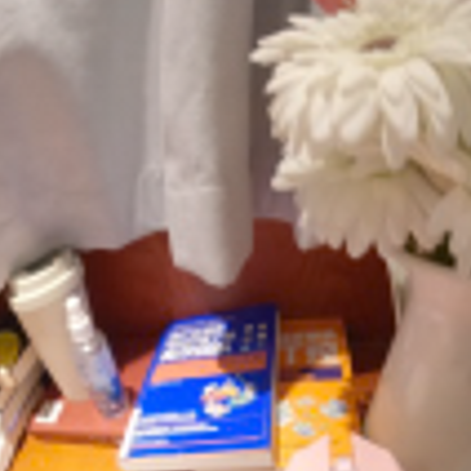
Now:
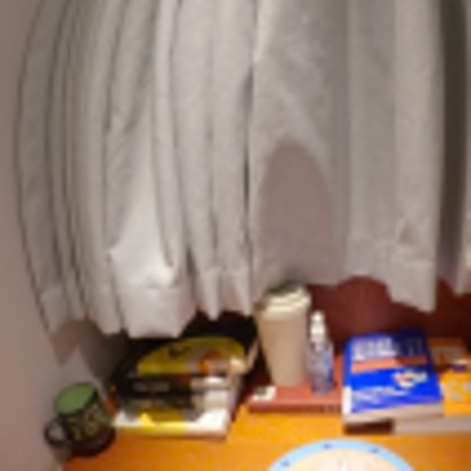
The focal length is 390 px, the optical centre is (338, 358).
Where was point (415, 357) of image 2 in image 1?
[250, 356]
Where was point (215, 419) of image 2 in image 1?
out of view
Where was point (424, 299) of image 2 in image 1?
[206, 258]
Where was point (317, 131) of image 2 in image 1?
[62, 21]
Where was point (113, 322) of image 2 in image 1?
out of view
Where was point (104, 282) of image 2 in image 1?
out of view
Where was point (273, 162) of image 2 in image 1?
out of view
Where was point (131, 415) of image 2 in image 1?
out of view
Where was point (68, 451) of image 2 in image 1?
out of view
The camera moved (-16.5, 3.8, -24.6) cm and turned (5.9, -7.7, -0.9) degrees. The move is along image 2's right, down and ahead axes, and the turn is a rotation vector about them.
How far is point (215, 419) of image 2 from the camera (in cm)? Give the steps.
Match in image 1: out of view, so can't triangulate
Depth ≈ 58.0 cm
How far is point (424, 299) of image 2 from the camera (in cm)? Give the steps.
Match in image 1: (206, 258)
Lens distortion: too large to triangulate
Depth ≈ 50.7 cm
